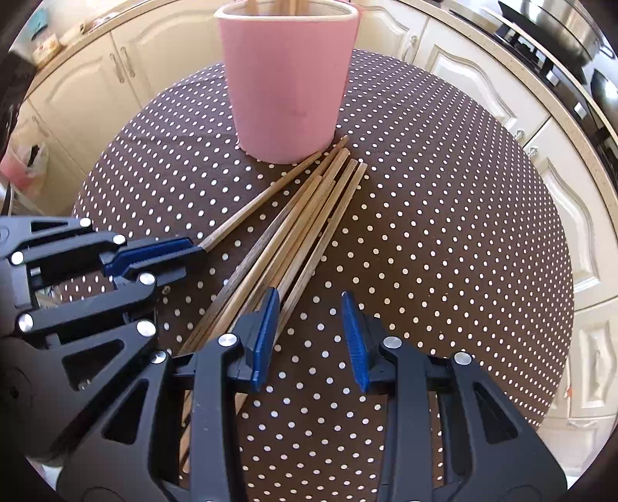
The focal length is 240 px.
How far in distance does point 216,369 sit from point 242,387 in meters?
0.010

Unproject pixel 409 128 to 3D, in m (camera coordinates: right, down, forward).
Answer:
(0.100, -0.111, 0.208)

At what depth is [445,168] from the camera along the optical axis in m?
0.192

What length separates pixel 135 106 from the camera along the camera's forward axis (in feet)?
1.879

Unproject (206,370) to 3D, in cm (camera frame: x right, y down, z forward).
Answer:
(-3.2, 4.1, 6.0)

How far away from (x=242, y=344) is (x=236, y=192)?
11.4 cm

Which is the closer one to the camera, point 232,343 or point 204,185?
point 232,343

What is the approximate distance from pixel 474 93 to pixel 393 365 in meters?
0.755

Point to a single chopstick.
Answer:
[262,201]

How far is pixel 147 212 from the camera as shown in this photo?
0.152m

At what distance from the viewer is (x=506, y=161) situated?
21.3 centimetres

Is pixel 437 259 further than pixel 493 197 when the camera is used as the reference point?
No

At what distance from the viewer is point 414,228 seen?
0.165 meters

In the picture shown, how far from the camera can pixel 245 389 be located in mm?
63

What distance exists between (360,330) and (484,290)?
138 mm

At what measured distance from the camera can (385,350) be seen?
0.236 ft

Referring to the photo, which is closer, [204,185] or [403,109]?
[204,185]

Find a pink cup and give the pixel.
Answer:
(287, 89)

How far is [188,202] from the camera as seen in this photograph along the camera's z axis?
0.157 meters
